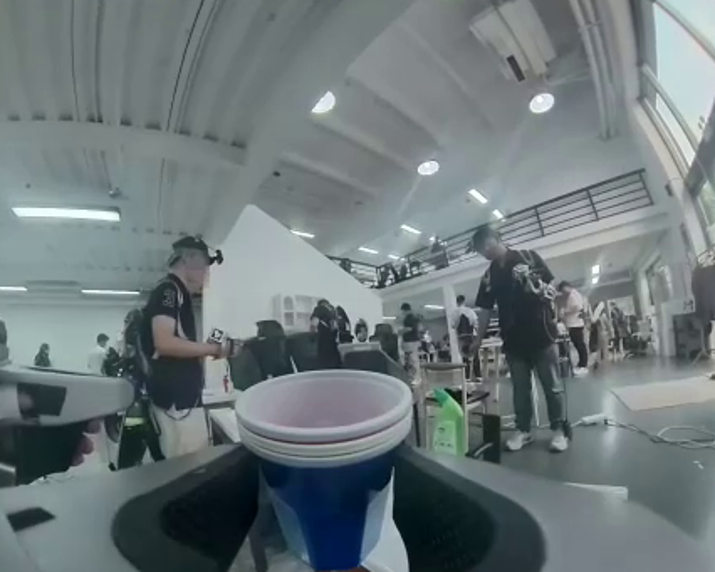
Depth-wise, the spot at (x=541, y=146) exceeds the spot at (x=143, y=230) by 2.12 meters.
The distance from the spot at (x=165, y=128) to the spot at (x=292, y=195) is 6.36 meters.
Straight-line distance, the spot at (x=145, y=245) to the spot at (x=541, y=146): 7.93 meters.
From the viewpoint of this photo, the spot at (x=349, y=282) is 5.56 meters away.
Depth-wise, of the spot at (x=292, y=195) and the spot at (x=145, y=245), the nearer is the spot at (x=145, y=245).
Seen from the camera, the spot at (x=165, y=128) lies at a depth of 1.51 meters.
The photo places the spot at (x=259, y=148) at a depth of 1.78 meters.
